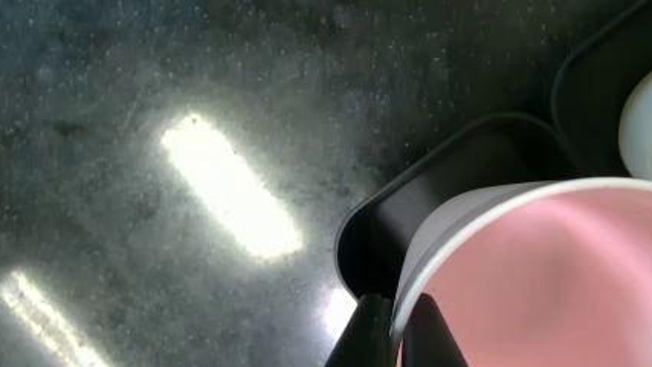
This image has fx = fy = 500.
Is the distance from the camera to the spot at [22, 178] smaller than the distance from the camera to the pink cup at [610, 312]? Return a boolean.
False

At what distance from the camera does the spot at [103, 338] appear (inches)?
The camera is 9.5 in from the spot at [103, 338].

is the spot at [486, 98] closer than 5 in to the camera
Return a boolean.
False

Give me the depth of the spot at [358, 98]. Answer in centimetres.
About 20.4 cm from the camera.

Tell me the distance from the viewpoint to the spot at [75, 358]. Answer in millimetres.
Its depth is about 245 mm.

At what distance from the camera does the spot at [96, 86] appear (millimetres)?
Somewhere near 220 mm.

